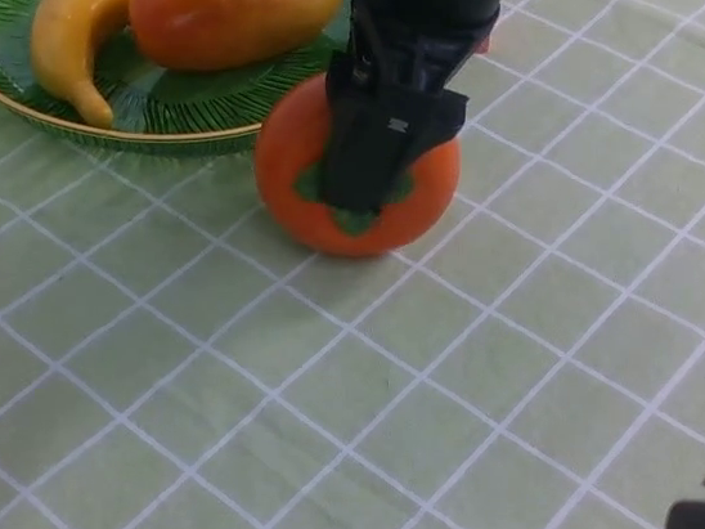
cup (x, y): Cup not found
